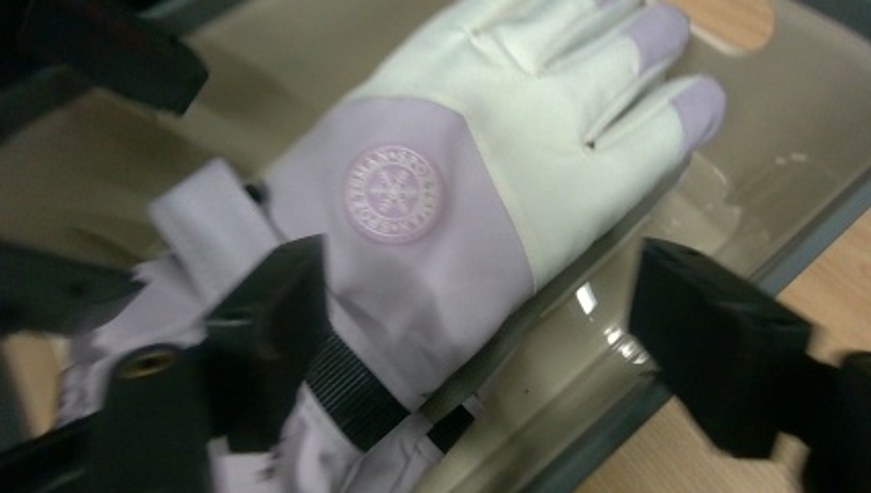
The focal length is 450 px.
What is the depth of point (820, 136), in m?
0.158
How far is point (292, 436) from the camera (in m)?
0.115
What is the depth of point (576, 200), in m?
0.132
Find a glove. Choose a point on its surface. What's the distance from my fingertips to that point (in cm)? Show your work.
Where the fingertips would meet: at (470, 272), depth ≈ 11.2 cm
Glove: at (432, 206), depth ≈ 13.2 cm
Ahead = object depth - fingertip depth = 13.2 - 11.2 = 2.0 cm
Right of the fingertips ≈ -1.0 cm
Down from the fingertips ≈ -1.8 cm
Distance = sqrt(ahead^2 + right^2 + down^2) = sqrt(2.0^2 + (-1.0)^2 + (-1.8)^2) = 2.9 cm
